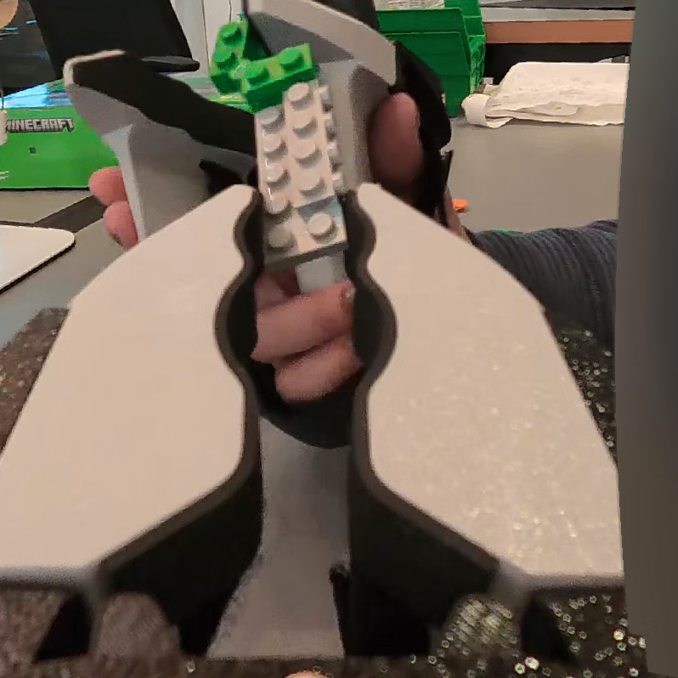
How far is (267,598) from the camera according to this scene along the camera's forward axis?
0.22 m

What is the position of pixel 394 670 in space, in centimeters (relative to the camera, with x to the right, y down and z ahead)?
(0.4, 2.5, 5.7)

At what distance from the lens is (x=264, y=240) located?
12.4 centimetres

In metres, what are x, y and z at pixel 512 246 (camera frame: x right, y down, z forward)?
(0.070, -0.040, 0.282)

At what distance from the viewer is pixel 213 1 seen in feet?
14.43

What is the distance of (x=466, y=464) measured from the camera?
0.252 feet

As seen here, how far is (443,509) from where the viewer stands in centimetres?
7.3

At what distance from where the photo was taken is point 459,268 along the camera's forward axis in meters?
0.10

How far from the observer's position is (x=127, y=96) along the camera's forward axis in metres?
0.17

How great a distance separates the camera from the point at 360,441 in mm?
78

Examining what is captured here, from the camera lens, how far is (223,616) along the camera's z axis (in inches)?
8.50
